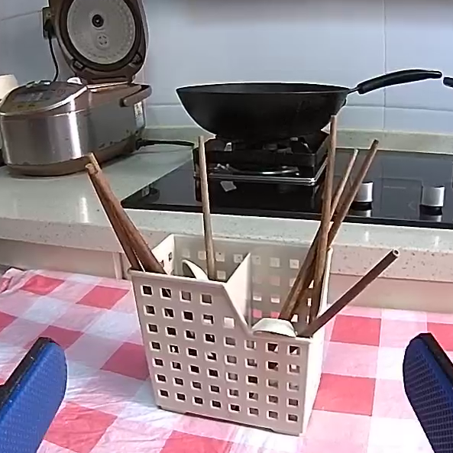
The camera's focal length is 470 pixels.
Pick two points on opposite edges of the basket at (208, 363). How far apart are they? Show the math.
Actual size ≈ 15.9 cm
Edges: (216, 418), (232, 241)
Apparent size = √((232 − 216)² + (418 − 241)²) = 178 px
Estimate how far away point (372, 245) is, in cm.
52.8
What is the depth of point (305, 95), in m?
0.70
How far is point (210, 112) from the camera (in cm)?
76.7
